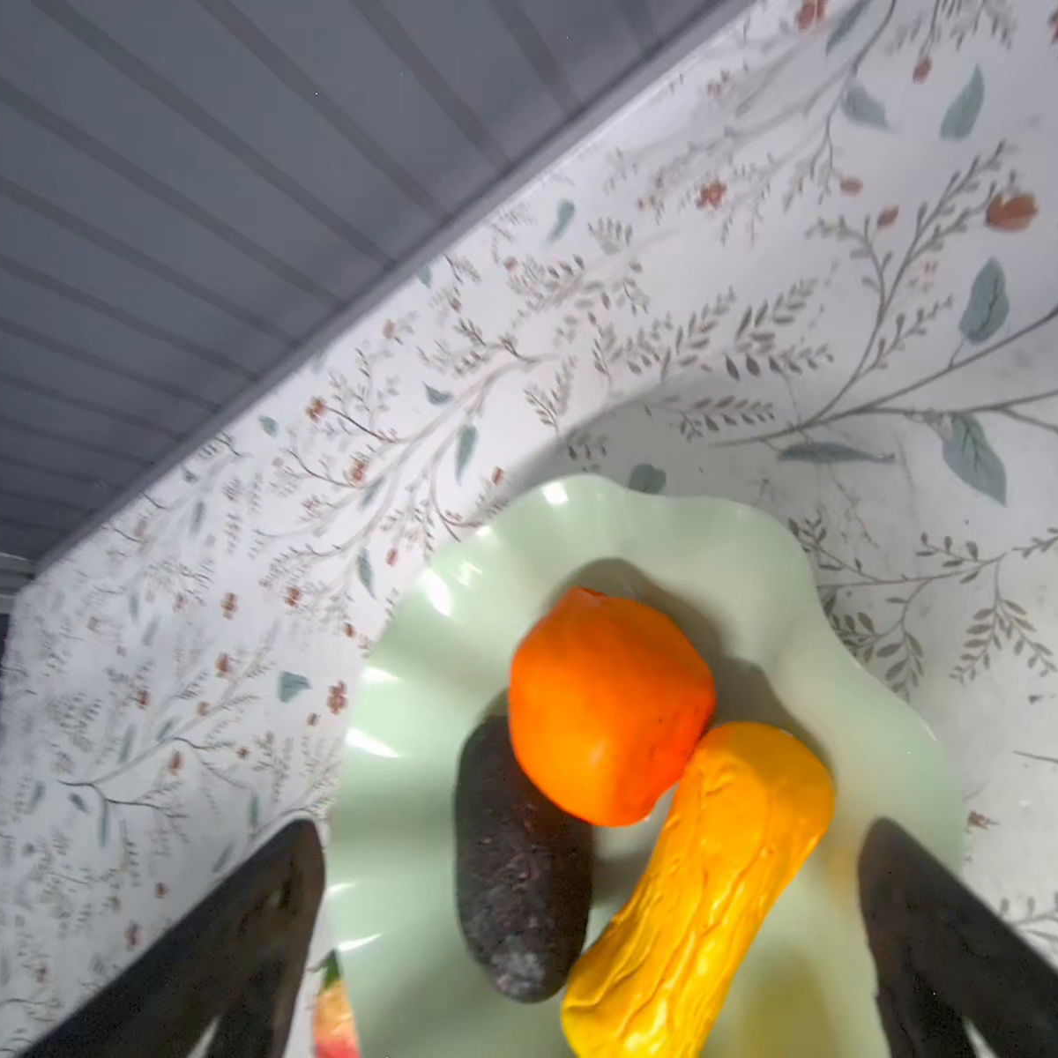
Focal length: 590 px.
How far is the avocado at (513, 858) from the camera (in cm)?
21.7
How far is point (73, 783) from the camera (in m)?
0.485
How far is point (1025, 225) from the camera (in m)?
0.217
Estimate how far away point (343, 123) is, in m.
0.352
